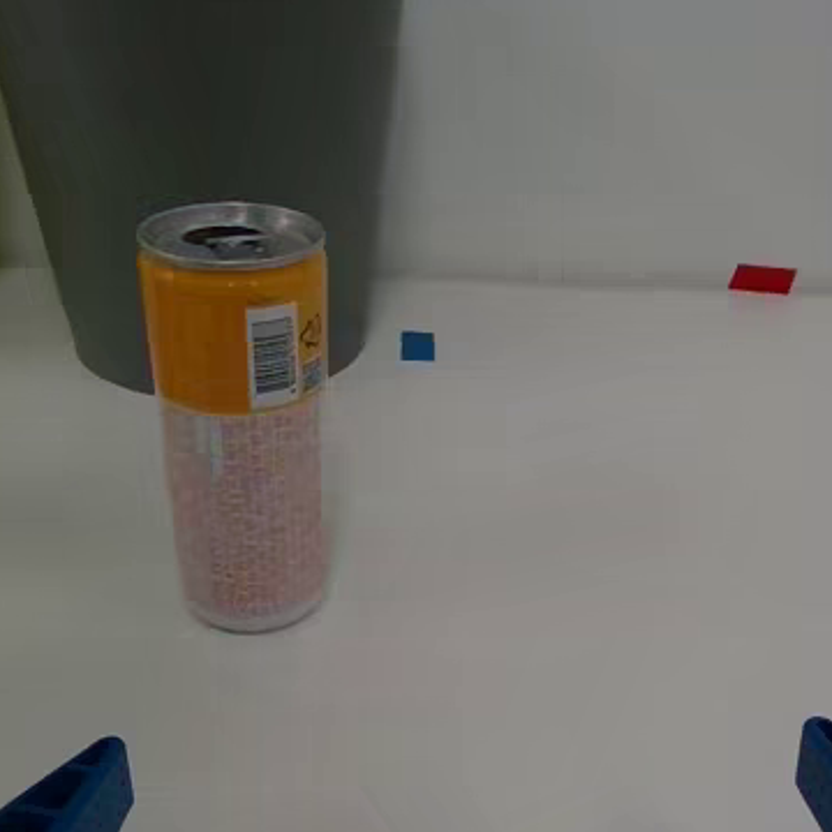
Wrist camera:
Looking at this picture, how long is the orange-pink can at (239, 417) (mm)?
139
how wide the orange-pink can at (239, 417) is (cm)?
4.6
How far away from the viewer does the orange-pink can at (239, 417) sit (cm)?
26.2
